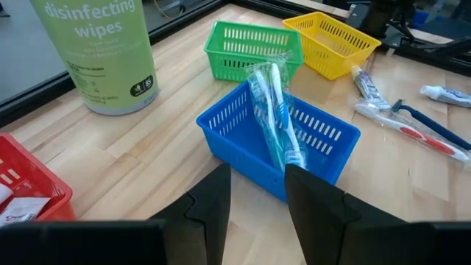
- Is the separation between the blue-handled razor at <427, 121> and the tool tip below 51 cm?
- Yes
